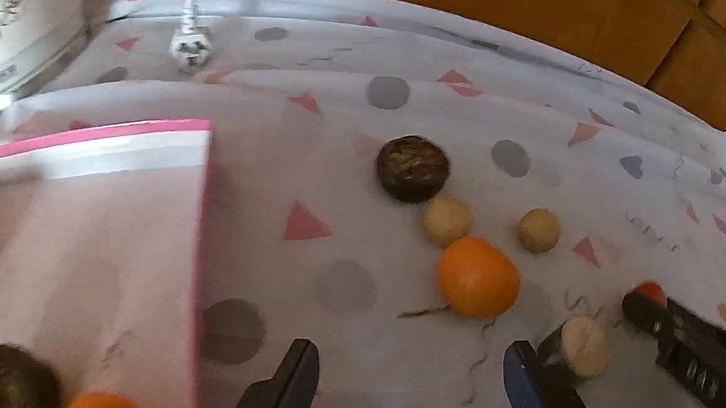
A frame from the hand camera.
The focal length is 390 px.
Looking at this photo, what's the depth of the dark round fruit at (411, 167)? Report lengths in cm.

Roughly 20.9 cm.

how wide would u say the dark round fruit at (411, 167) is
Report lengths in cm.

About 4.0 cm.

